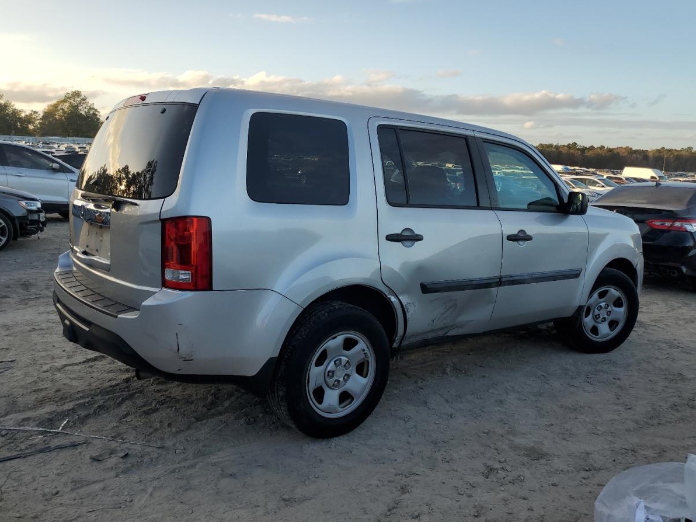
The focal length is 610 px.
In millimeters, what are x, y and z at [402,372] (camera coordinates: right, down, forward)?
(417, 860, 4698)

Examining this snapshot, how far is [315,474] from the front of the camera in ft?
10.3

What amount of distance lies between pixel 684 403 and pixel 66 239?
32.4 ft

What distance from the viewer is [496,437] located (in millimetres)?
3664

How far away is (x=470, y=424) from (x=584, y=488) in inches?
33.0

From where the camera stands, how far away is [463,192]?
13.6 ft

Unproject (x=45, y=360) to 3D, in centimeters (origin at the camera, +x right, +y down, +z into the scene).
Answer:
(-226, 74, 451)

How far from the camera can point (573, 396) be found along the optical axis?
14.3 feet

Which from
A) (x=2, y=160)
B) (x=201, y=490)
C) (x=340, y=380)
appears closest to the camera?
(x=201, y=490)

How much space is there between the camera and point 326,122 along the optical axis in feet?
11.4

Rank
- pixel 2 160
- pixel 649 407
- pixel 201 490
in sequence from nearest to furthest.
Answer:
pixel 201 490 < pixel 649 407 < pixel 2 160

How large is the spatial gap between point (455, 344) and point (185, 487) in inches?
121

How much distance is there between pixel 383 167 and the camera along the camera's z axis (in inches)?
145

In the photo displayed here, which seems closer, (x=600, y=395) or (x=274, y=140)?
(x=274, y=140)

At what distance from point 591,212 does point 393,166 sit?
2.21 m

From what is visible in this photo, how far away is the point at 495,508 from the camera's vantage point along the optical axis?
2.91 m

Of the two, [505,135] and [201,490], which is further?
[505,135]

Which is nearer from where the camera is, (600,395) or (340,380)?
(340,380)

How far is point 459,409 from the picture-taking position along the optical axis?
4.05 meters

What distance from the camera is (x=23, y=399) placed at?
3.80 metres

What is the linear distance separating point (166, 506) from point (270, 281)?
1159mm

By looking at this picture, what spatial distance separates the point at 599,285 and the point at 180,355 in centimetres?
371

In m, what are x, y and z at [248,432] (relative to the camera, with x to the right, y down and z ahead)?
(-0.58, 1.01, 3.55)
